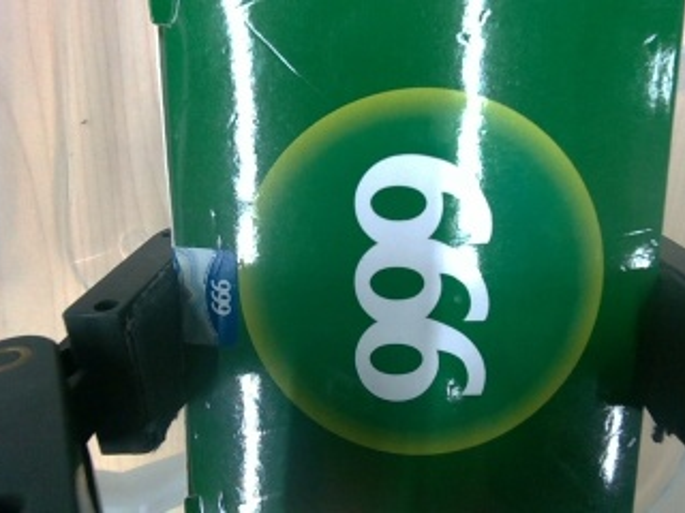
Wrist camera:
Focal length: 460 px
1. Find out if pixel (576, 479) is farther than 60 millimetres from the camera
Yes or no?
yes
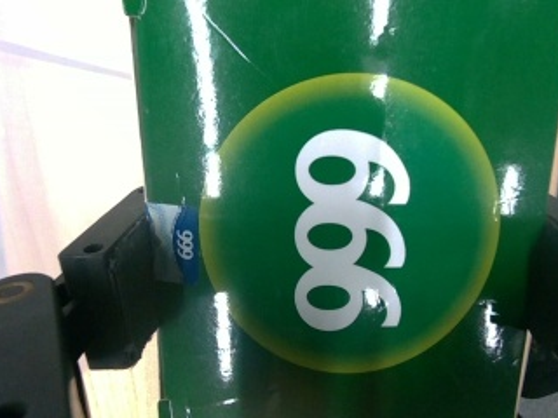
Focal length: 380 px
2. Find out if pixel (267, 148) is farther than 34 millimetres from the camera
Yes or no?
yes
